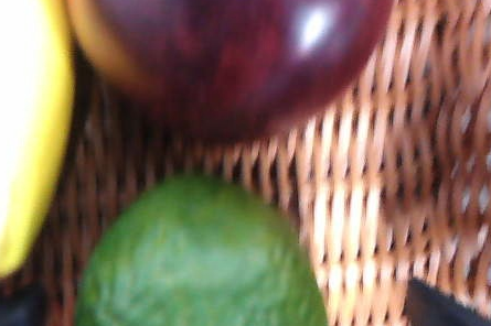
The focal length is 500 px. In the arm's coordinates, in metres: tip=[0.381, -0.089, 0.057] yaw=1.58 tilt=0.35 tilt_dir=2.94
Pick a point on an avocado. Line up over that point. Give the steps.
Avocado: at (202, 316)
Where the gripper would land: (230, 293)
Error right in the image ≈ -0.008 m
Error up in the image ≈ 0.002 m
Image right, in the arm's axes = (cos(yaw), sin(yaw)) = (cos(1.58), sin(1.58)) = (-0.009, 1.000)
Image up, in the arm's axes = (-sin(yaw), cos(yaw)) = (-1.000, -0.009)
Move = error right × image right + error up × image up = -0.008 × (-0.009, 1.000) + 0.002 × (-1.000, -0.009) = (-0.002, -0.008) m
Goal = tip + move = (0.381, -0.089) + (-0.002, -0.008) = (0.379, -0.097) m
Distance to move = √((-0.002)² + (-0.008)²) = 0.008 m
Lined up to begin with (within 0.02 m)? 0.008 < 0.02, so yes
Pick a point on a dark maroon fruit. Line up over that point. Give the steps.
Dark maroon fruit: at (236, 13)
Where the gripper would land: (230, 293)
Error right in the image ≈ -0.002 m
Error up in the image ≈ 0.056 m
Image right, in the arm's axes = (cos(yaw), sin(yaw)) = (cos(1.58), sin(1.58)) = (-0.009, 1.000)
Image up, in the arm's axes = (-sin(yaw), cos(yaw)) = (-1.000, -0.009)
Move = error right × image right + error up × image up = -0.002 × (-0.009, 1.000) + 0.056 × (-1.000, -0.009) = (-0.056, -0.003) m
Goal = tip + move = (0.381, -0.089) + (-0.056, -0.003) = (0.325, -0.092) m
Distance to move = √((-0.056)² + (-0.003)²) = 0.056 m
Lined up to begin with (within 0.02 m)? 0.056 ≥ 0.02, so no
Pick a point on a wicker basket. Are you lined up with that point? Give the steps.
Wicker basket: at (439, 129)
Where the gripper would land: (230, 293)
Error right in the image ≈ 0.062 m
Error up in the image ≈ 0.041 m
Image right, in the arm's axes = (cos(yaw), sin(yaw)) = (cos(1.58), sin(1.58)) = (-0.009, 1.000)
Image up, in the arm's axes = (-sin(yaw), cos(yaw)) = (-1.000, -0.009)
Move = error right × image right + error up × image up = 0.062 × (-0.009, 1.000) + 0.041 × (-1.000, -0.009) = (-0.042, 0.062) m
Goal = tip + move = (0.381, -0.089) + (-0.042, 0.062) = (0.339, -0.027) m
Distance to move = √((-0.042)² + 0.062²) = 0.075 m
Lined up (within 0.02 m)? 0.075 ≥ 0.02, so no
